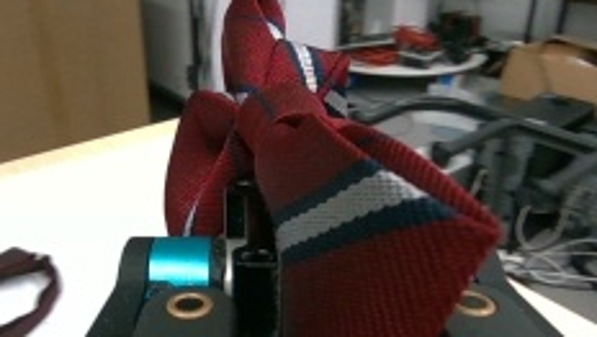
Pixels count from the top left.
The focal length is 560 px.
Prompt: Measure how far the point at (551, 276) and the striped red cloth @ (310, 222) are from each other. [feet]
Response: 5.8

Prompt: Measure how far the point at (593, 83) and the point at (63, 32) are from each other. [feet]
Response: 6.6

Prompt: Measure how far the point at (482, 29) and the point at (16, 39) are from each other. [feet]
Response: 8.6

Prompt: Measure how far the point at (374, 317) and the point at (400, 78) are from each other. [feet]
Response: 9.9

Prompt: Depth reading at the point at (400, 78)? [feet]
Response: 9.9

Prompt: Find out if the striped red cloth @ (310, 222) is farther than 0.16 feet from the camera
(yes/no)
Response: Yes

